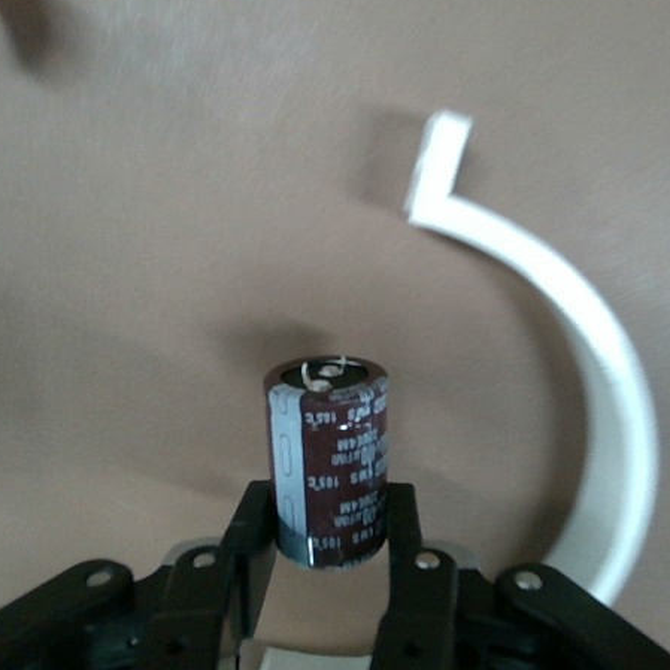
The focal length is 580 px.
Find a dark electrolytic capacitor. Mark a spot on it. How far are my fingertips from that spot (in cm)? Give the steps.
Where the fingertips would meet: pixel (329, 536), depth ≈ 16.4 cm
Dark electrolytic capacitor: pixel (329, 460), depth ≈ 13.4 cm
Ahead = object depth − fingertip depth = 13.4 − 16.4 = -3.0 cm
Right of the fingertips ≈ 0.2 cm
Down from the fingertips ≈ -2.9 cm
Straight-line distance = √(ahead² + right² + down²) = √((-3.0)² + 0.2² + (-2.9)²) = 4.2 cm
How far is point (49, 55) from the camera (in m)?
0.150
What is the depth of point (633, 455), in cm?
15.5
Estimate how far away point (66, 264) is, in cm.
16.3
